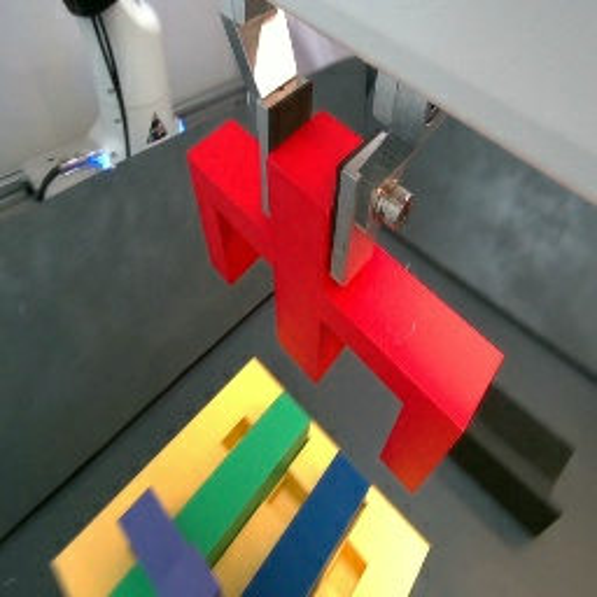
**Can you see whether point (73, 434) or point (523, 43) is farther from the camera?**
point (73, 434)

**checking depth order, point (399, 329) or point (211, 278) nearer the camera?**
point (399, 329)

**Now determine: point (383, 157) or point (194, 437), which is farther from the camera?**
point (194, 437)

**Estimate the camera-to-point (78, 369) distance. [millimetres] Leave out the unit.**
395

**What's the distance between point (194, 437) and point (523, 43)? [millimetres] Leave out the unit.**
364

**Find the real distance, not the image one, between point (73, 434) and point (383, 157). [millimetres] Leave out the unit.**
406

